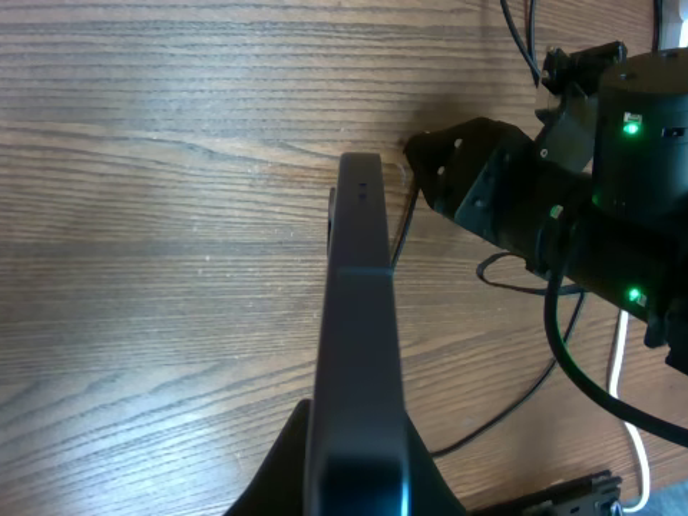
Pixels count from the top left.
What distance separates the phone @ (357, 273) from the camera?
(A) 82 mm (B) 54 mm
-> A
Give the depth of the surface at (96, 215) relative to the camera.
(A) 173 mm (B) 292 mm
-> B
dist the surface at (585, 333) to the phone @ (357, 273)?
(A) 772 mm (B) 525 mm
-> B
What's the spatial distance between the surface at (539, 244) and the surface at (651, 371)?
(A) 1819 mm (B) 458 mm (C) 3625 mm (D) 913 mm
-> B
